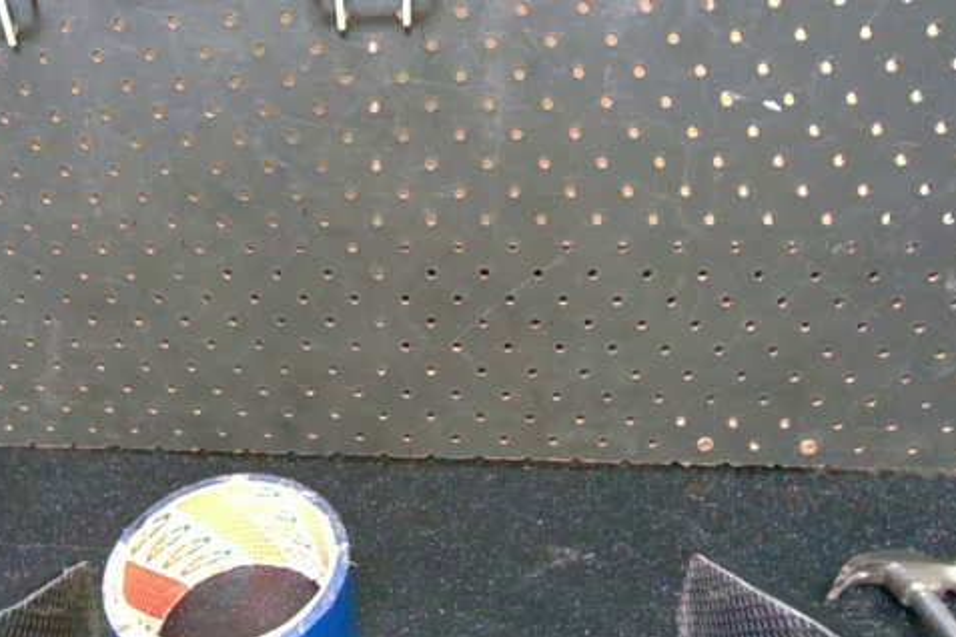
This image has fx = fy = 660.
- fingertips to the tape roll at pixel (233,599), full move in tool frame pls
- 70 millimetres to the left / 148 millimetres down / 126 millimetres forward
